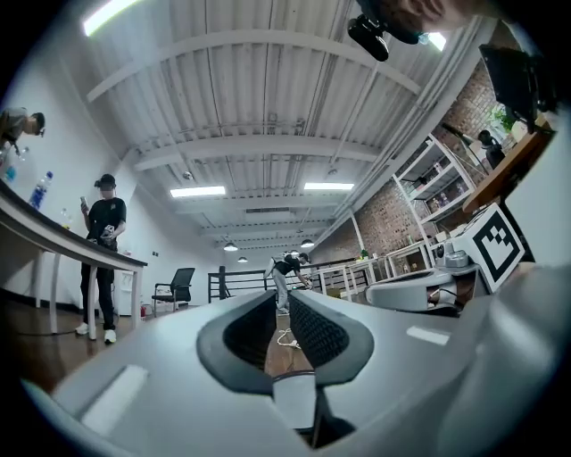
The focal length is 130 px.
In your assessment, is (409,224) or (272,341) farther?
(409,224)

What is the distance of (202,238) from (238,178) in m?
3.570

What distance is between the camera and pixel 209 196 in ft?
11.522

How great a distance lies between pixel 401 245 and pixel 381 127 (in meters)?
2.587

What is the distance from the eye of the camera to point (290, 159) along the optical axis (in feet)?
8.994

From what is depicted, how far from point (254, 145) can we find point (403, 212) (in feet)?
10.794

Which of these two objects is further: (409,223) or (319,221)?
(319,221)

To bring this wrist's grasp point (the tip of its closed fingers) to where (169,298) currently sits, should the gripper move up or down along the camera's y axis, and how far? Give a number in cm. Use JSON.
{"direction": "down", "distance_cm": 108.1}

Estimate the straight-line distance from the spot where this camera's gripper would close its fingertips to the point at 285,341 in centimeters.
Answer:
148.2

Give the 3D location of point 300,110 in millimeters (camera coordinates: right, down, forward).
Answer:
(258, -1866, 1802)

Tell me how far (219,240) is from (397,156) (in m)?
6.903

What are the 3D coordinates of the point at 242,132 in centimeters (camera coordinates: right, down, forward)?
(-74.8, -162.7, 205.7)

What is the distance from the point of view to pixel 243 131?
2.045 meters

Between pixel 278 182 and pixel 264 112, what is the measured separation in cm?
176.7

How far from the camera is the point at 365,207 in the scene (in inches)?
142.23

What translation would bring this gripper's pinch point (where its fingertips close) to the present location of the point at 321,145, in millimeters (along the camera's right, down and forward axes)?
(665, -1472, 2078)

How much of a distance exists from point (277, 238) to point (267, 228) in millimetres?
779

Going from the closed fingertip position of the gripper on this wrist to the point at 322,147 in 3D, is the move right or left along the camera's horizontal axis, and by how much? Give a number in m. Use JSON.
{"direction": "right", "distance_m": 0.674}

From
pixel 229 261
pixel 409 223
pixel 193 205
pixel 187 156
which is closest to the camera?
pixel 187 156

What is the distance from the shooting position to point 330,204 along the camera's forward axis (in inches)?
157.45

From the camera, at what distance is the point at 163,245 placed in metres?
2.833

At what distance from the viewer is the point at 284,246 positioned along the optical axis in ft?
19.958

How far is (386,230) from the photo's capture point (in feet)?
9.394

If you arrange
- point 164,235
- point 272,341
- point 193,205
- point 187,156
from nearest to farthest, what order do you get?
point 272,341, point 187,156, point 164,235, point 193,205

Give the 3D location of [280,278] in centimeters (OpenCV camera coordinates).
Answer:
(-7.3, 103.1, 241.4)

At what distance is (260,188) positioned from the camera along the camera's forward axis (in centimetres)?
352.2
